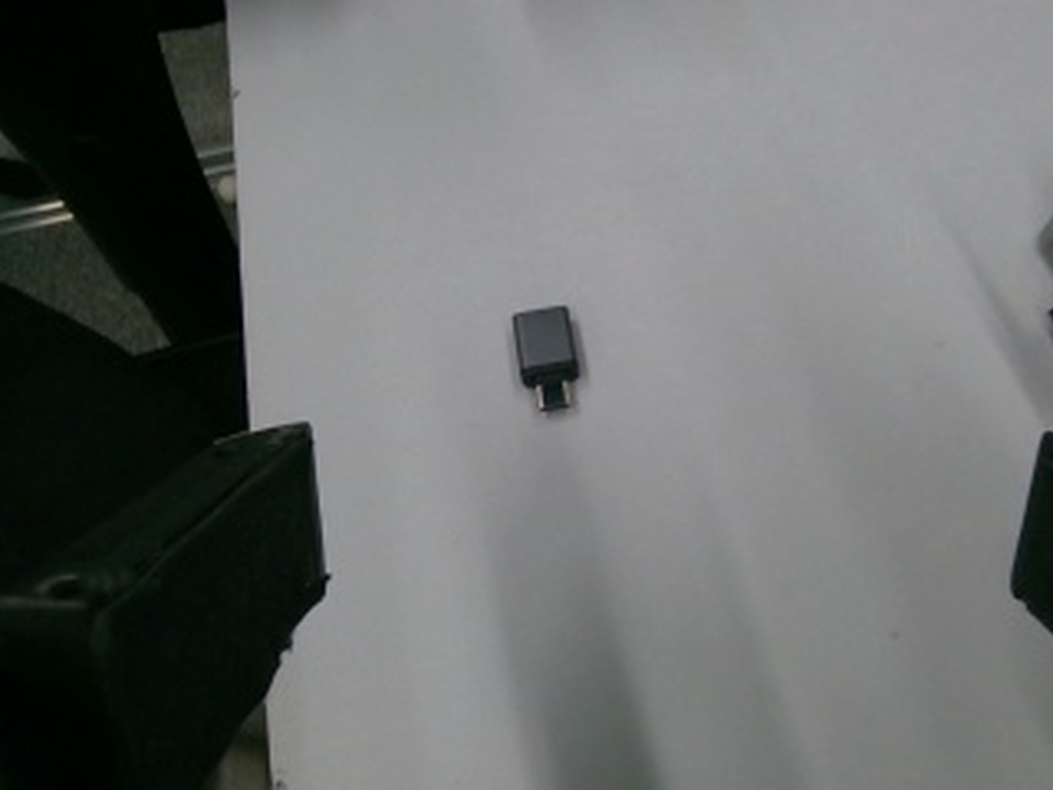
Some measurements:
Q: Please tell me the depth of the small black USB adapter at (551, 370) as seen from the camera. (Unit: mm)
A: It's about 174 millimeters away.
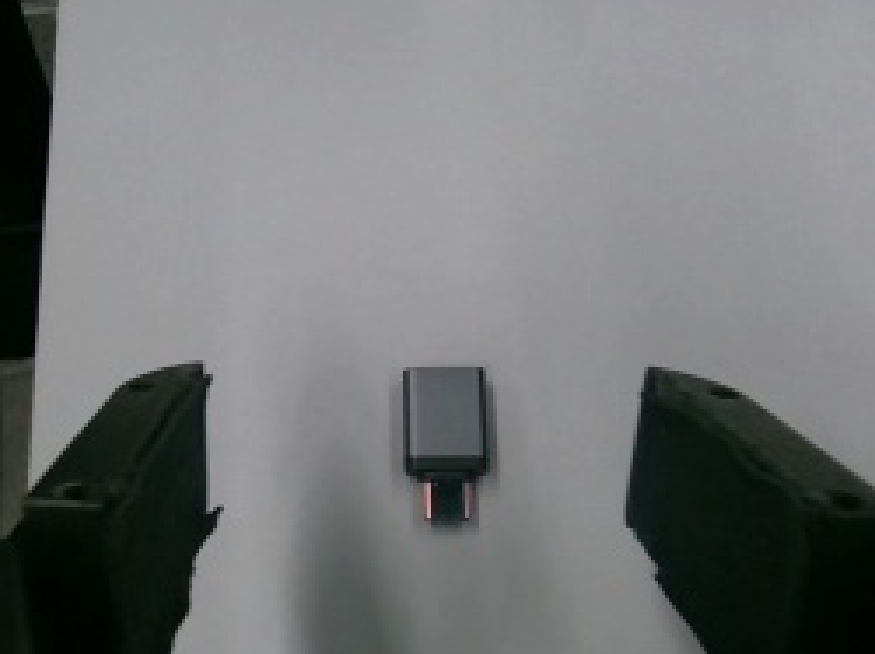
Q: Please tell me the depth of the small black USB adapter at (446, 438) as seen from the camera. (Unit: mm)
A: It's about 129 millimeters away.
